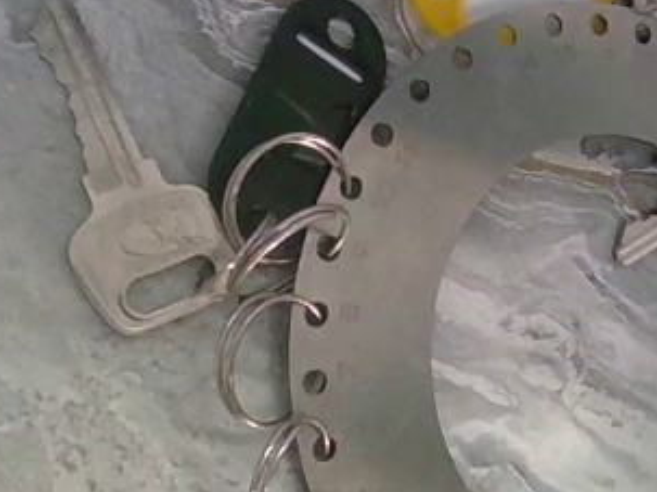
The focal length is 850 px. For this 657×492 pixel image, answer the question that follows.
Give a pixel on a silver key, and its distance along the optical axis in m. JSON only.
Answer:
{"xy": [124, 202], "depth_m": 0.137}

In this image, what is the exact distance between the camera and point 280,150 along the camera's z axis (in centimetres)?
14.5

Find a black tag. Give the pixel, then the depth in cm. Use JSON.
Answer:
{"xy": [291, 94], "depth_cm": 14.8}

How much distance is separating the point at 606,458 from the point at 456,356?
4.2 centimetres

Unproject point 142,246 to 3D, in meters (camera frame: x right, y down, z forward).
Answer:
(-0.030, 0.000, 0.137)

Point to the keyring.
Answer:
(406,313)

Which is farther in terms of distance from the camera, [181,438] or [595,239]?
[595,239]

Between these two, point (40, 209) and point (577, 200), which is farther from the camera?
point (577, 200)

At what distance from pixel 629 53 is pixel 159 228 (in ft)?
0.34

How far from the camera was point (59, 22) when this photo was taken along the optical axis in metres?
0.14

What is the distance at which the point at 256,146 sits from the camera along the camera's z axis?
0.14 meters

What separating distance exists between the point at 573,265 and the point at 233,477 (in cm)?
8.1

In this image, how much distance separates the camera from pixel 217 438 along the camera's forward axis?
139 millimetres

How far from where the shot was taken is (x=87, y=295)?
13.3 centimetres

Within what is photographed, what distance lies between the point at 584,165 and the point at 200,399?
0.09 m

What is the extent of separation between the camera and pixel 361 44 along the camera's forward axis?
15.6cm

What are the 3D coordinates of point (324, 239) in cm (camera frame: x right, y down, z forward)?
(-0.1, -0.1, 14.7)

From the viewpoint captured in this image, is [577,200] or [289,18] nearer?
[289,18]

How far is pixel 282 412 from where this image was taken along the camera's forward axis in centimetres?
14.4

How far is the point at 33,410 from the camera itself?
12.9 centimetres
